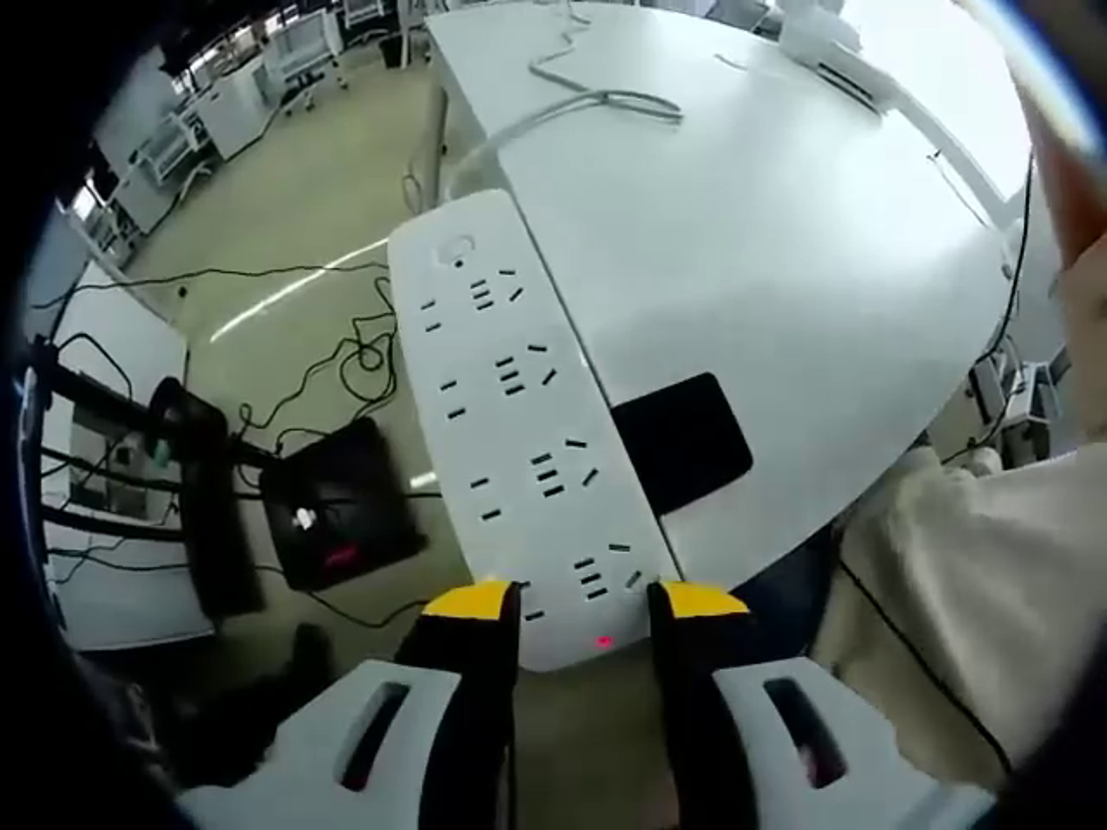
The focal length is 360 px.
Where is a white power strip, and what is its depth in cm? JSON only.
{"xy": [543, 497], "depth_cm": 13.1}
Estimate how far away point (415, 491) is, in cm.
83.6
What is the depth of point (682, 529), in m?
0.145
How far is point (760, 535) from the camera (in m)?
0.147
